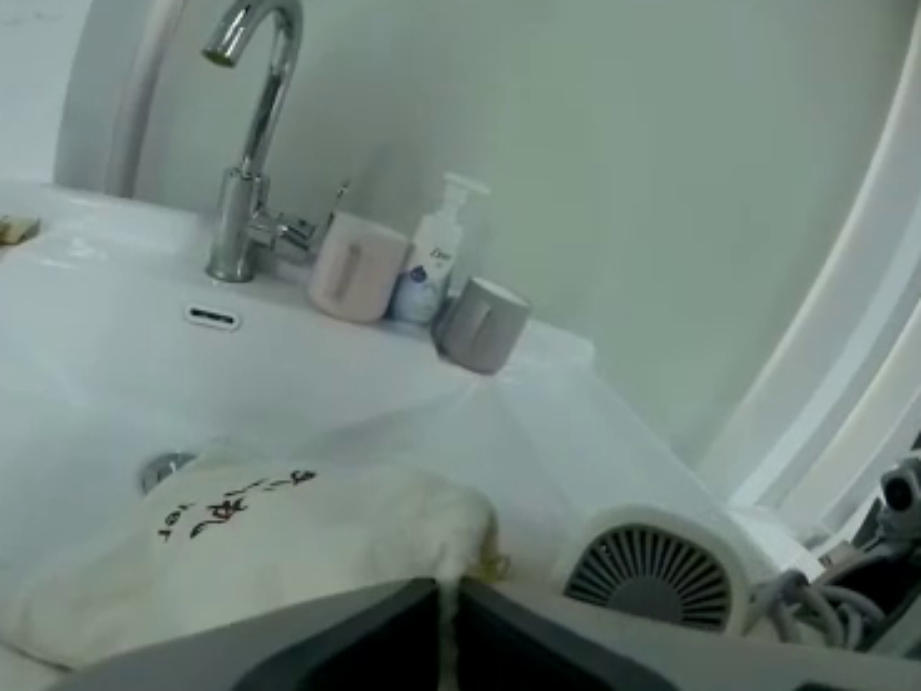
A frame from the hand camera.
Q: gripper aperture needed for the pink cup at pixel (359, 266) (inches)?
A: 3.2 in wide.
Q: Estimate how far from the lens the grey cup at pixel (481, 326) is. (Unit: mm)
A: The camera is 403 mm from the grey cup at pixel (481, 326).
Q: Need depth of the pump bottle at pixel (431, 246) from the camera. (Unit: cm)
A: That's 38.1 cm.
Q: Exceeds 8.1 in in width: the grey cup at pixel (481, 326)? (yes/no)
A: No
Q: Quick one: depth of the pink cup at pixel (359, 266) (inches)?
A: 13.4 in.
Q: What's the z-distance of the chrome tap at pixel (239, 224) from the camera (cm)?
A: The depth is 32.2 cm.
